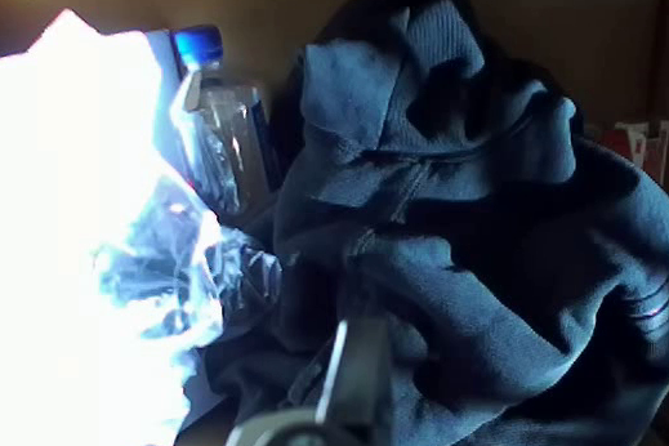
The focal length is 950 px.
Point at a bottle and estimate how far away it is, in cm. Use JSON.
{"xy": [221, 107], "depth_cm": 71.6}
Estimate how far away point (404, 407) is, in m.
0.654
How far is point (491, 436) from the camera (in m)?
0.712
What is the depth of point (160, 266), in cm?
66.1
